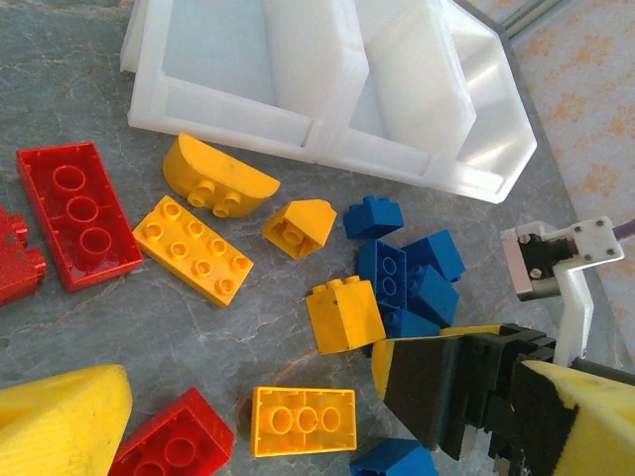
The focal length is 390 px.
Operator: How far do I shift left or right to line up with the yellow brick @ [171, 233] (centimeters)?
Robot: Estimate: 8 centimeters left.
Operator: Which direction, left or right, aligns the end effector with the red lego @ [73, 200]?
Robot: The red lego @ [73, 200]? left.
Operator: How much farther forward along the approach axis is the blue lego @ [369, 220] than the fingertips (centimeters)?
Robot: Around 19 centimeters to go.
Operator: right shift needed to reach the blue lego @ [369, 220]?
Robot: yes
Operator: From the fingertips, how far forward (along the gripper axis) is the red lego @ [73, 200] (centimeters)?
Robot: The red lego @ [73, 200]: 9 centimeters.
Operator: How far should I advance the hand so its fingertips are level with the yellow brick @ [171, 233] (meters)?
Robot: Close to 0.12 meters.
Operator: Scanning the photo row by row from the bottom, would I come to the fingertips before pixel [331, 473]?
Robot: No.
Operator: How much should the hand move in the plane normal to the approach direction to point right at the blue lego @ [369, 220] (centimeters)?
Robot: You'd move 4 centimeters right and 4 centimeters down.
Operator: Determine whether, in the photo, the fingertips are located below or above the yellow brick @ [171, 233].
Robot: In the photo, the fingertips are below the yellow brick @ [171, 233].
